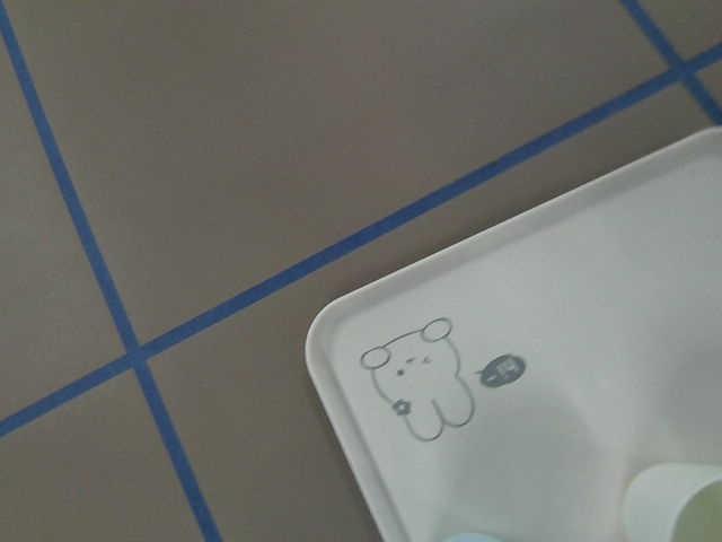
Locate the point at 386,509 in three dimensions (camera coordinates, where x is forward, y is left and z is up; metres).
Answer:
(0.303, -0.014, -0.136)

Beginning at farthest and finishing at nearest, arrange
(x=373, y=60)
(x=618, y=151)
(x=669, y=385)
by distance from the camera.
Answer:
(x=373, y=60) → (x=618, y=151) → (x=669, y=385)

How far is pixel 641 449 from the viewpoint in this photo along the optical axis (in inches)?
11.60

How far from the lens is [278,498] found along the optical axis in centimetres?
31.6

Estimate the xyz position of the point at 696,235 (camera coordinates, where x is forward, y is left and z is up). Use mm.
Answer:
(312, -200, 23)

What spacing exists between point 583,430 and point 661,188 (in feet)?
0.505

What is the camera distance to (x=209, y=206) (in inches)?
13.99

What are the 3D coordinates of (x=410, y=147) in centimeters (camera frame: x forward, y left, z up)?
(34.6, -3.2, 8.3)

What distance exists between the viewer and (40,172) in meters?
0.376

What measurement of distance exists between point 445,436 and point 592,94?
0.235m

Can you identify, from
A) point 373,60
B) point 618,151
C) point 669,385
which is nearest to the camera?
point 669,385

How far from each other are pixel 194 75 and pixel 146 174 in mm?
80

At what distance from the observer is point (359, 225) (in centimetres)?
34.0

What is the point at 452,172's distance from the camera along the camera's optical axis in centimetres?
33.9

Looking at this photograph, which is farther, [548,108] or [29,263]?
[29,263]

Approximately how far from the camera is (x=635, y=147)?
32.8 centimetres

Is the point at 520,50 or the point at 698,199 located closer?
the point at 698,199

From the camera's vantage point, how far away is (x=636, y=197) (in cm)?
32.0

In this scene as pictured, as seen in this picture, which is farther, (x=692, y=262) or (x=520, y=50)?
(x=520, y=50)

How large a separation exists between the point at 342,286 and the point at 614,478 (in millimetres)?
192

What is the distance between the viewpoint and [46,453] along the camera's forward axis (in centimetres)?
33.8

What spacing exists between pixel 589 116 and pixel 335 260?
186 millimetres

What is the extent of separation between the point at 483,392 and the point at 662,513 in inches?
4.13
